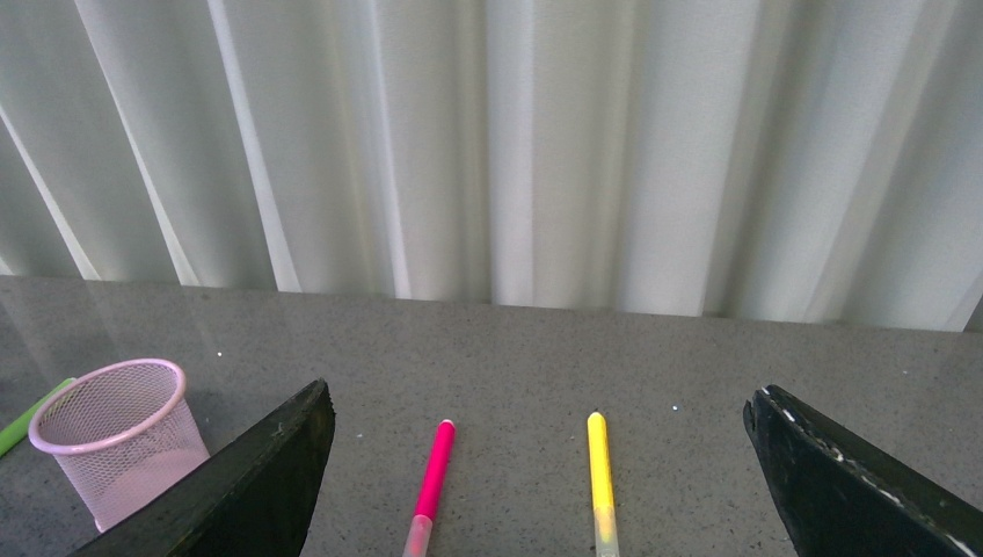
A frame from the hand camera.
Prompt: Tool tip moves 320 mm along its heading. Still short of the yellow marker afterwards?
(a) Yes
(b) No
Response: (b)

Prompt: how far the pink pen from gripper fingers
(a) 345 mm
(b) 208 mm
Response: (a)

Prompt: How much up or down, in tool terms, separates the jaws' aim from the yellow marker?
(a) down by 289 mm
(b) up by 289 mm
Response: (a)

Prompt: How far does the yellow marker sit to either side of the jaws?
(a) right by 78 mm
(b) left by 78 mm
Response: (a)

